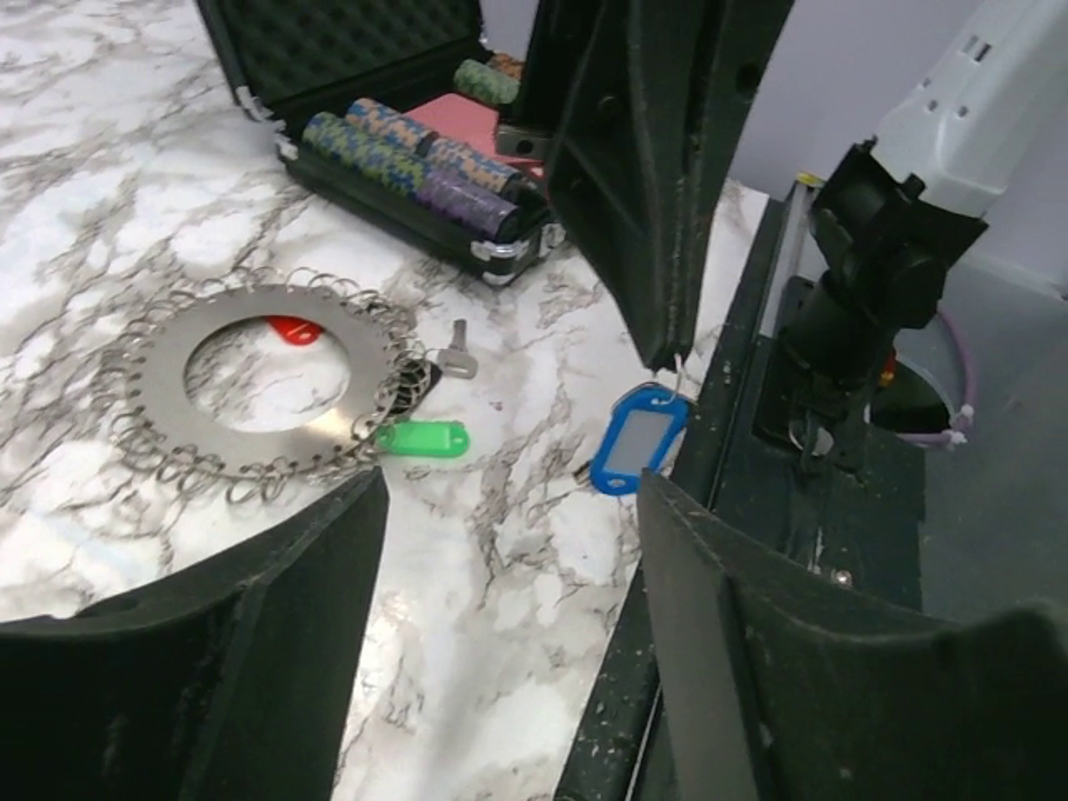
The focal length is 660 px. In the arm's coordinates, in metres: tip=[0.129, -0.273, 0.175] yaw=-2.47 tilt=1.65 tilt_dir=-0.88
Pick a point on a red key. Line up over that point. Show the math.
Red key: at (297, 332)
Spot straight below the gripper: (446, 730)
Error right in the picture: about -0.110 m
Error up in the picture: about 0.212 m
Picture right, in the arm's axes = (cos(yaw), sin(yaw)) = (cos(-2.47), sin(-2.47)) = (-0.783, -0.622)
Picture up, in the arm's axes = (-sin(yaw), cos(yaw)) = (0.622, -0.783)
Move = error right * picture right + error up * picture up = -0.110 * (-0.783, -0.622) + 0.212 * (0.622, -0.783) = (0.218, -0.098) m
New position = tip + move = (0.129, -0.273) + (0.218, -0.098) = (0.347, -0.371) m
Length of the move = sqrt(0.218^2 + (-0.098)^2) = 0.239 m
Lined up before the move (within 0.02 m)? 0.239 >= 0.02, so no
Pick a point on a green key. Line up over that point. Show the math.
Green key: at (413, 438)
Spot straight below the gripper: (446, 730)
Error right in the picture: about -0.033 m
Error up in the picture: about 0.144 m
Picture right, in the arm's axes = (cos(yaw), sin(yaw)) = (cos(-2.47), sin(-2.47)) = (-0.783, -0.622)
Picture up, in the arm's axes = (-sin(yaw), cos(yaw)) = (0.622, -0.783)
Move = error right * picture right + error up * picture up = -0.033 * (-0.783, -0.622) + 0.144 * (0.622, -0.783) = (0.115, -0.092) m
New position = tip + move = (0.129, -0.273) + (0.115, -0.092) = (0.244, -0.365) m
Length of the move = sqrt(0.115^2 + (-0.092)^2) = 0.147 m
Lined up before the move (within 0.02 m)? 0.147 >= 0.02, so no
